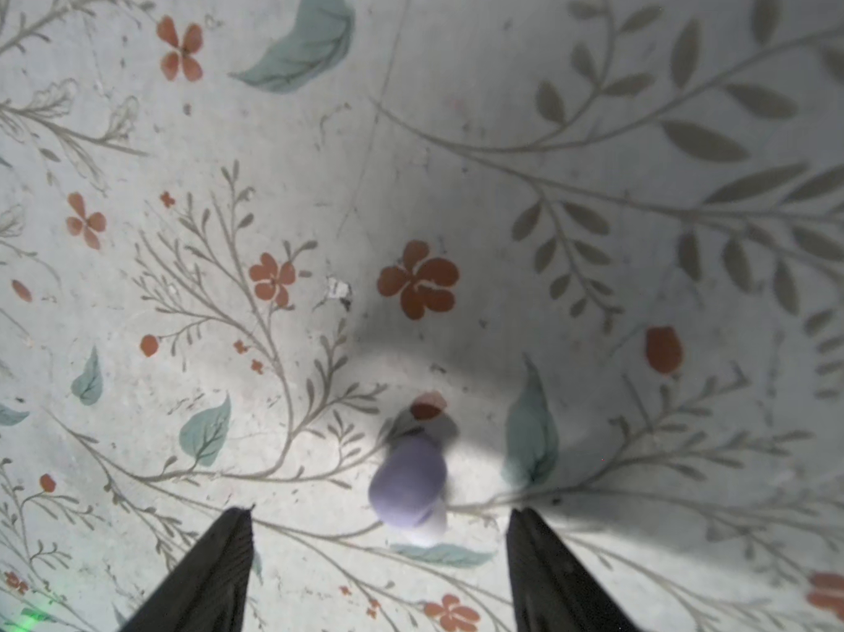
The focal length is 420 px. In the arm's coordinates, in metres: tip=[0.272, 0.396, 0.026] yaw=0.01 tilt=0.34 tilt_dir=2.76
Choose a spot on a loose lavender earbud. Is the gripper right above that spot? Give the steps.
Loose lavender earbud: at (407, 487)
Going straight down, the gripper lands at: (394, 511)
Error right in the picture ≈ 0.003 m
Error up in the picture ≈ 0.007 m
Picture right, in the arm's axes = (cos(yaw), sin(yaw)) = (cos(0.01), sin(0.01)) = (1.000, 0.010)
Picture up, in the arm's axes = (-sin(yaw), cos(yaw)) = (-0.010, 1.000)
Move = error right × picture right + error up × picture up = 0.003 × (1.000, 0.010) + 0.007 × (-0.010, 1.000) = (0.003, 0.007) m
New position = tip + move = (0.272, 0.396) + (0.003, 0.007) = (0.275, 0.403) m
Distance to move = √(0.003² + 0.007²) = 0.008 m
Lined up (within 0.02 m)? 0.008 < 0.02, so yes
